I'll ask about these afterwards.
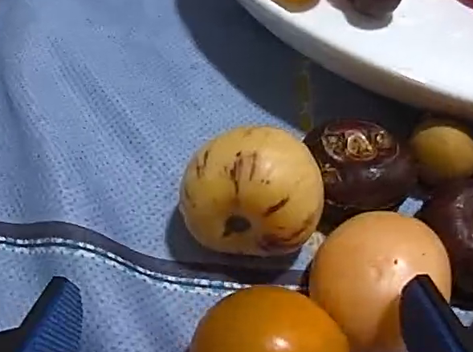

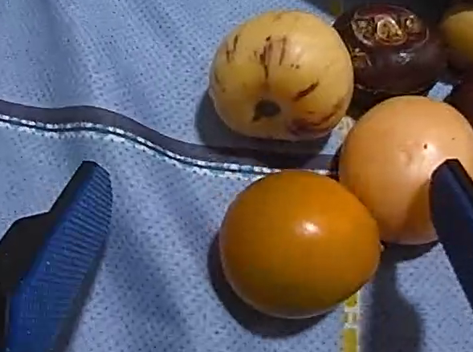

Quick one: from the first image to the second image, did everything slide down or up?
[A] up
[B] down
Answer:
[A] up
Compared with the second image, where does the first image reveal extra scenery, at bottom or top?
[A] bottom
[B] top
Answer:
[B] top
